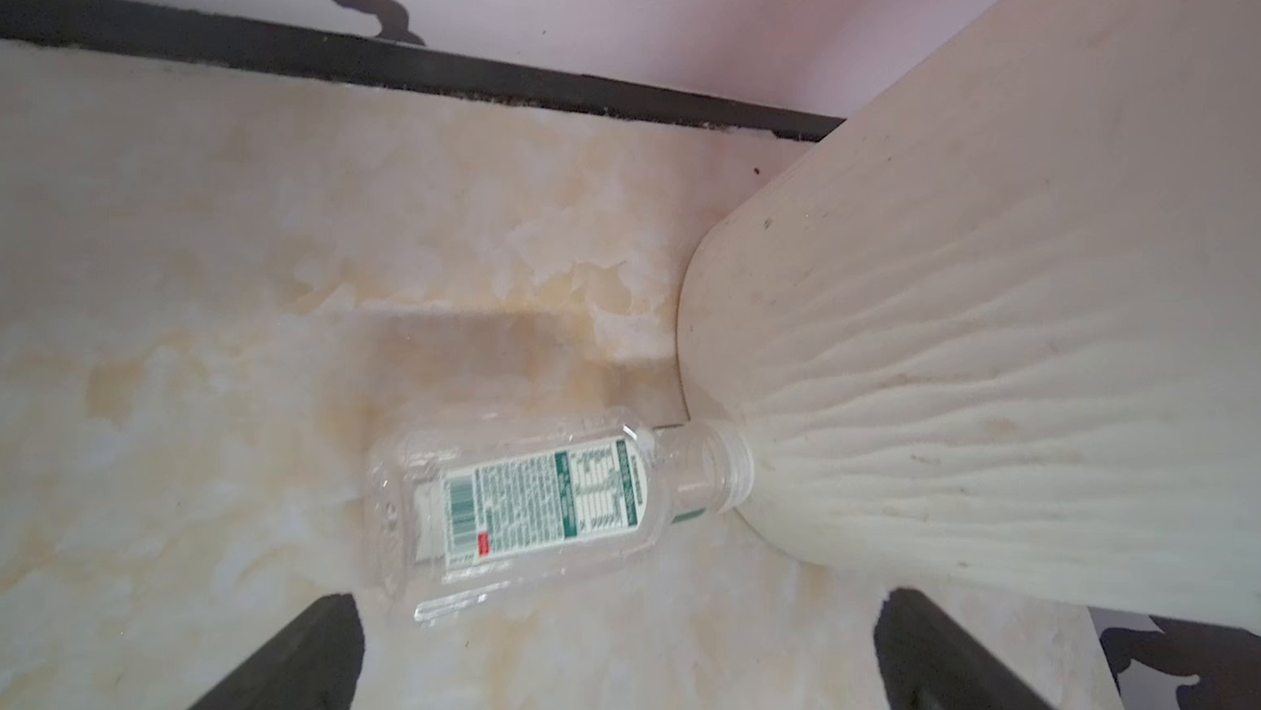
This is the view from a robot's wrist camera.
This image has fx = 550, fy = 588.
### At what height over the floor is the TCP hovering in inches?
5.7 inches

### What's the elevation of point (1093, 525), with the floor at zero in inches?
6.4 inches

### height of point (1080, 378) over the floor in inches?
7.0 inches

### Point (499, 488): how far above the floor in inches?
2.4 inches

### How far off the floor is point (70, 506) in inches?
0.0 inches

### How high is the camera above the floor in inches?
9.2 inches

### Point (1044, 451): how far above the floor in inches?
6.3 inches

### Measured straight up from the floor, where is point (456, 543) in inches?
2.4 inches

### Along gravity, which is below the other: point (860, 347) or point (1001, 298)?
point (860, 347)

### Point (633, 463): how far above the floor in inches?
2.3 inches

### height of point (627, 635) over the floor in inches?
0.0 inches

